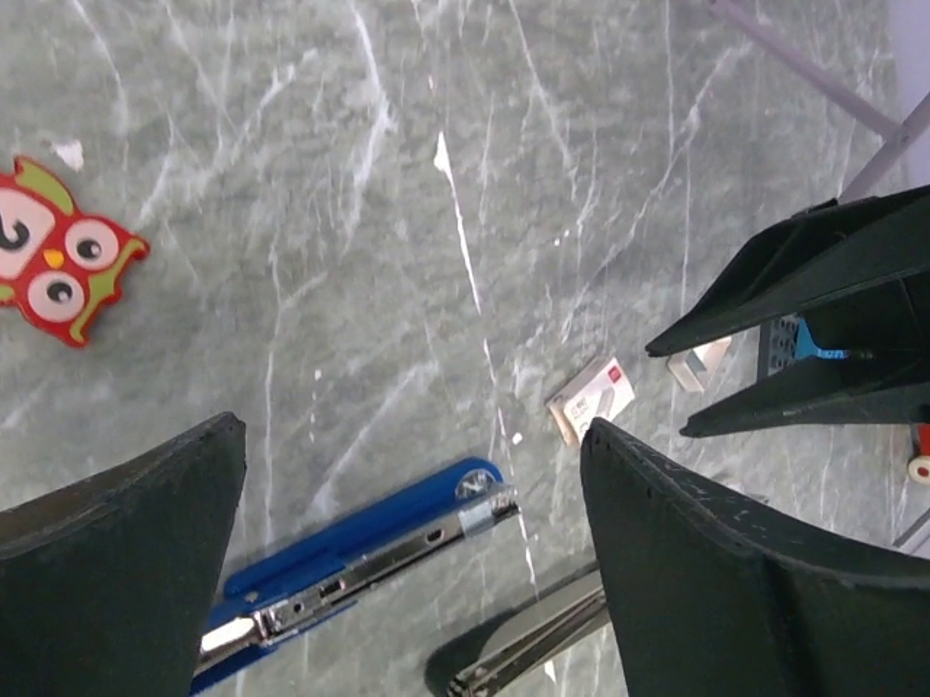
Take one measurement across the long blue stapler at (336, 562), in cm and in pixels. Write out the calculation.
Physical size ≈ 3.6 cm
Edges: (319, 532), (357, 597)
Size in pixels = √((357 - 319)² + (597 - 532)²) = 75 px
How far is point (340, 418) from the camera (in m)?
0.31
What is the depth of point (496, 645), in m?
0.33
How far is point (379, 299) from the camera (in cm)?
31.9
